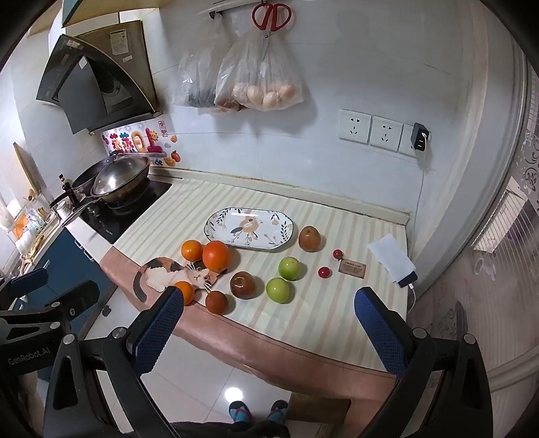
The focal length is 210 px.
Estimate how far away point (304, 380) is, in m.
0.35
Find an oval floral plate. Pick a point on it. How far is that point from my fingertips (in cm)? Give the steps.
Where the fingertips would meet: at (270, 286), depth: about 12.9 cm
Oval floral plate: at (266, 230), depth: about 64.5 cm
Forward = object depth - fingertip depth = 64.5 - 12.9 = 51.6 cm
Right of the fingertips: about -0.7 cm
Down from the fingertips: about -3.3 cm
Straight-line distance = sqrt(forward^2 + right^2 + down^2) = sqrt(51.6^2 + (-0.7)^2 + (-3.3)^2) = 51.7 cm
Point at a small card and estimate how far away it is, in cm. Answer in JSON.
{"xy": [349, 267], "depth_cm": 53.6}
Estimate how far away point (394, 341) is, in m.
0.07
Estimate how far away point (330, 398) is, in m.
0.34
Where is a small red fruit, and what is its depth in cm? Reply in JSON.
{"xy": [324, 273], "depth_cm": 51.2}
